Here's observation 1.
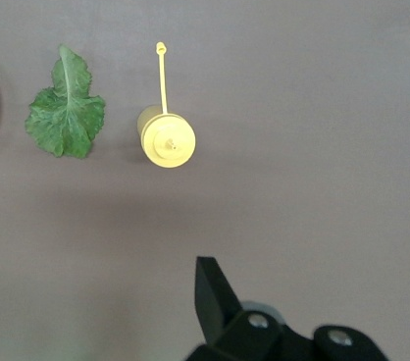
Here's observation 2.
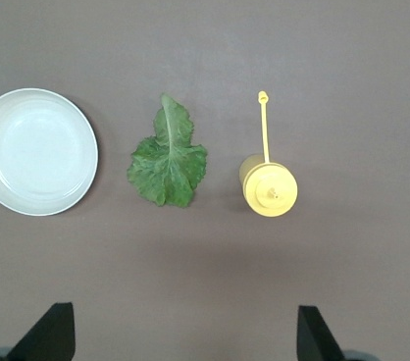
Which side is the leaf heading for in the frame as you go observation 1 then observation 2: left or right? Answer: right
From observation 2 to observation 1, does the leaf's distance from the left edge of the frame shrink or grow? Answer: shrink
